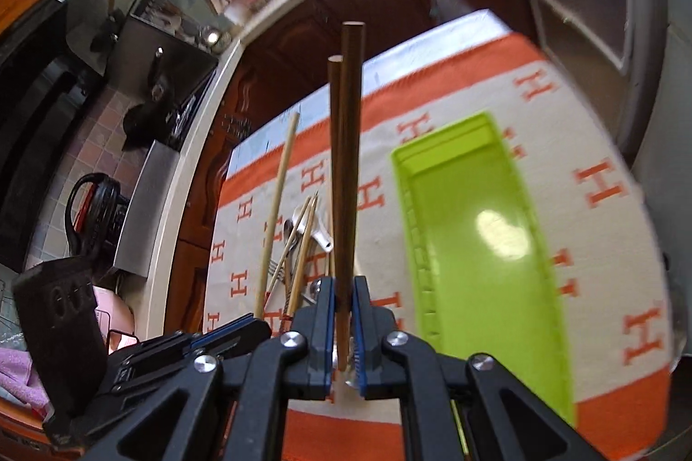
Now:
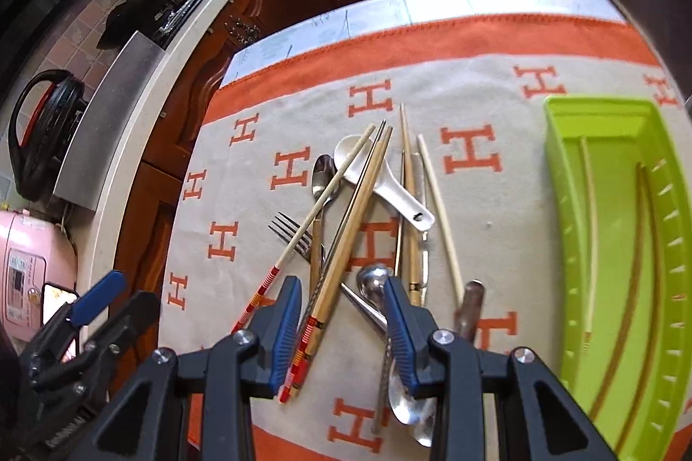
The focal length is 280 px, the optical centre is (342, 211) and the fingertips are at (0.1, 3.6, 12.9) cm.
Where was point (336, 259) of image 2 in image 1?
[295, 279]
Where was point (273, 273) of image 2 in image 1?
[267, 296]
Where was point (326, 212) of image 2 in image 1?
[292, 254]
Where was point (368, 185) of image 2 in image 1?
[307, 233]
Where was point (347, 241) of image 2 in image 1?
[300, 268]
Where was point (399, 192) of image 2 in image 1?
[322, 233]
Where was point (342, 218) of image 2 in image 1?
[297, 255]
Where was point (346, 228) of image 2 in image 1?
[298, 261]
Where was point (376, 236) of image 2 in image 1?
[318, 262]
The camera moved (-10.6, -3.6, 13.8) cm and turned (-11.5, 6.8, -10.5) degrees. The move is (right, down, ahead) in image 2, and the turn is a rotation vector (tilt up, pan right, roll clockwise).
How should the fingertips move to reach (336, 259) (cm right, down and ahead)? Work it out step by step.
Same point in image 1: (295, 279)
Lens distortion: small
With the camera's turn undone = (295, 279) rotated by (11.5, -6.8, 10.5) degrees = (255, 210)
Shift in x = 255 − 336 = -81 px
Pixels from centre = 255 − 342 = -87 px
Depth = (focal length × move right − pixels from centre × move ahead) / shift = (280 × (-10.6) − (-87) × 13.8) / (-81) = (-2968 − (-1200.6)) / (-81) = -1767.4 / (-81) = 21.8 cm
Right of the camera = (x − centre x) × depth / focal length = (336 − 342) × 21.8 / 280 = -0.5 cm
Down from the camera = (y − centre y) × depth / focal length = (259 − 211) × 21.8 / 280 = 3.7 cm
From the fingertips = (right, down, depth) − fingertips = (-0.5, 3.7, 21.8) − (0.1, 3.6, 12.9) = (-0.6, 0.1, 8.9) cm
Is that point where the fingertips would close? no
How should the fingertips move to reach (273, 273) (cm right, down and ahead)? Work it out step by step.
Same point in image 1: (267, 296)
Lens distortion: too large to triangulate
Depth by eye ≈ 24.2 cm
Right of the camera ≈ -6.1 cm
Down from the camera ≈ 5.5 cm
From the fingertips = (right, down, depth) − fingertips = (-6.1, 5.5, 24.2) − (0.1, 3.6, 12.9) = (-6.2, 1.9, 11.3) cm
Is that point where the fingertips would close? no
